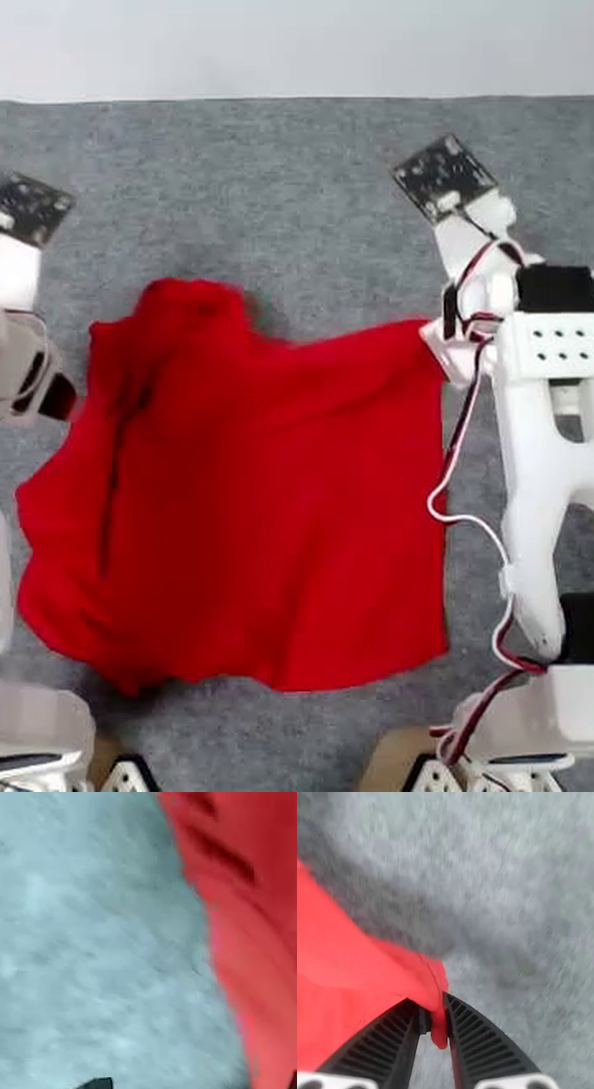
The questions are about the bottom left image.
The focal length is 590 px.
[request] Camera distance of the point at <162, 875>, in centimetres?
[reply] 19.6 centimetres
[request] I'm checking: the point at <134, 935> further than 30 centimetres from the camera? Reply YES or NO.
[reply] NO
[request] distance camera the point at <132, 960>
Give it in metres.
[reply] 0.198 metres
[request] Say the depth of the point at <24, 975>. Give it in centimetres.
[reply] 20.4 centimetres
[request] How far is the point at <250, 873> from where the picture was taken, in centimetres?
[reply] 17.8 centimetres
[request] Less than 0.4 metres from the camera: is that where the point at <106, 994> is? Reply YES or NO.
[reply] YES
